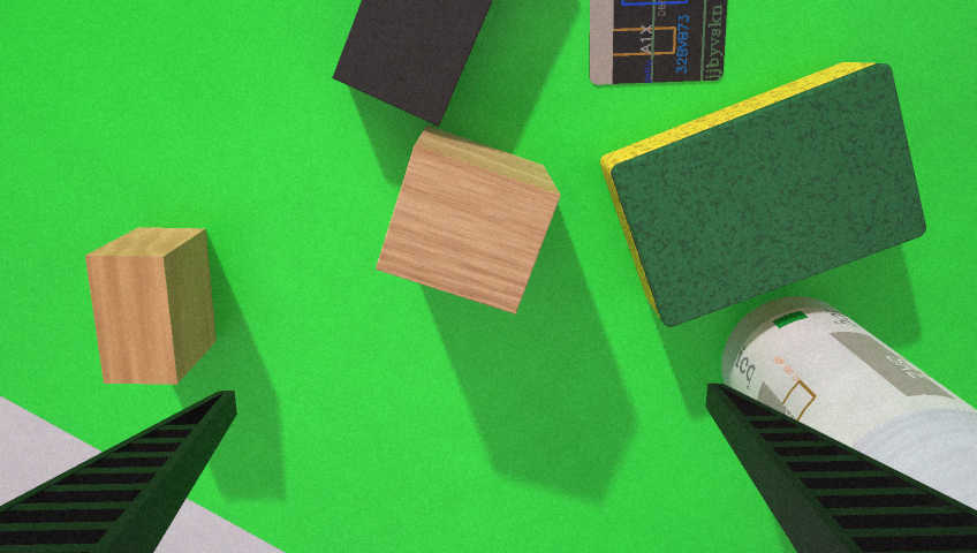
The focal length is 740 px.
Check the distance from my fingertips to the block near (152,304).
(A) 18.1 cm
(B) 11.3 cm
A
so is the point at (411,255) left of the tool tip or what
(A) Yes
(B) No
A
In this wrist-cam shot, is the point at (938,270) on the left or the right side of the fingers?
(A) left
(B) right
B
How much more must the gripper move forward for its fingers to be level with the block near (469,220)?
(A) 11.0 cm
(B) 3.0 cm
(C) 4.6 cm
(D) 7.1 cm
A
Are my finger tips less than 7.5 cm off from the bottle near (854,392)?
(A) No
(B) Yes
A
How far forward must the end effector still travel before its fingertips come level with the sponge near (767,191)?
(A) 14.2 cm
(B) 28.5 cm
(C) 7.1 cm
A
